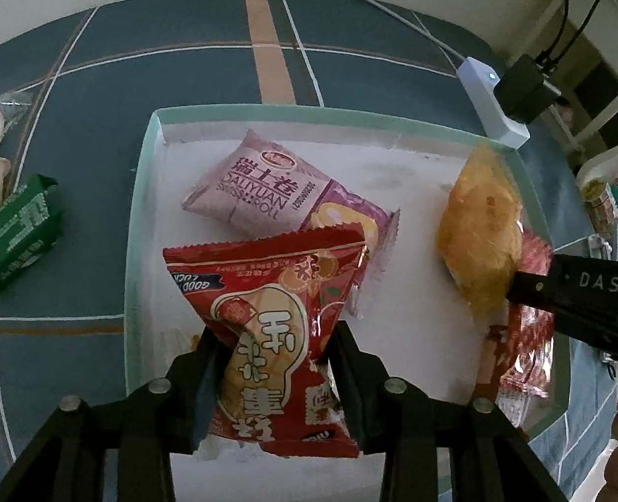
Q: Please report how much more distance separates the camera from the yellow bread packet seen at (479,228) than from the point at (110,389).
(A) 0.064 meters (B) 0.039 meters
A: (B) 0.039 meters
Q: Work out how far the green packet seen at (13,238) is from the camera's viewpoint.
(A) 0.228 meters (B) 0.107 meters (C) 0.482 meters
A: (B) 0.107 meters
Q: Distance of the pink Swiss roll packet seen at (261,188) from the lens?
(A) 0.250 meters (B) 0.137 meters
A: (B) 0.137 meters
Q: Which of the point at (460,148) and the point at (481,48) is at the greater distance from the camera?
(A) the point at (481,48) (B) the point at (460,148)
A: (A) the point at (481,48)
